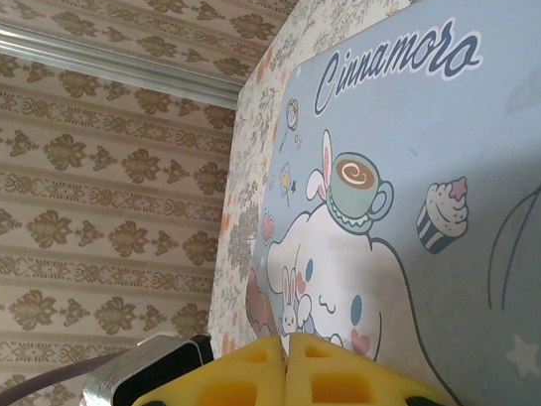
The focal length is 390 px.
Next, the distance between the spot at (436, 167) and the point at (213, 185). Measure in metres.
I get 0.731 metres.
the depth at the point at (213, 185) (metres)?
The depth is 0.796 metres.
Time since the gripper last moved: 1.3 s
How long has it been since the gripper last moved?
The gripper last moved 1.3 s ago.
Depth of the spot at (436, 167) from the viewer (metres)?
I'd estimate 0.081 metres.
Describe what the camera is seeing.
Yellow gripper fingers point up from the bottom edge toward a light blue panel printed with a white cartoon character, a cup and a cupcake. To the left are beige surfaces with a brown ornamental pattern and a pale trim strip, and a silver and black device with a cable sits near the gripper.
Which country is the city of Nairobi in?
Kenya
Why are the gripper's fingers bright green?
They aren't green; they're yellow.
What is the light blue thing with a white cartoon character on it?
It is a flat board or panel printed with a Cinnamoroll-style design.
